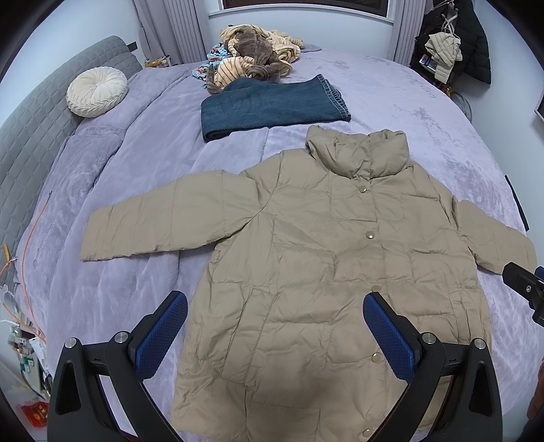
depth check: the bed located at (391,88) vs the jacket located at (306,258), which is farther

bed

depth check: the surface at (216,96) vs the surface at (158,388), which is farther

surface at (216,96)

depth check: the surface at (436,112) vs the surface at (145,216), which is farther

surface at (436,112)

depth check: the surface at (302,390) vs the surface at (337,188), which is farther

surface at (337,188)

What's the camera depth reading for the surface at (199,200), in cm? Round it.

37

